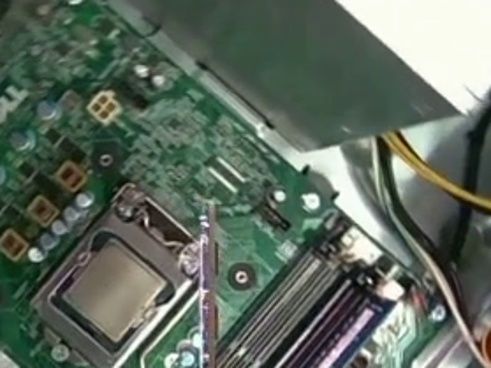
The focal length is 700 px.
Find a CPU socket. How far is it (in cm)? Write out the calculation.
Pixel: (118, 287)
Endpoints: (66, 344), (175, 222)
Span in pixels = √((175 − 66)² + (344 − 222)²) = 164 px
Real span ≈ 6.7 cm
Depth = focal length × real span / span in pixels = 700 × 6.7 / 164 = 28.6 cm
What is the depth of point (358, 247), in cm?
29.0
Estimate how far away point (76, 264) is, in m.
0.286
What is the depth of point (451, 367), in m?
0.305
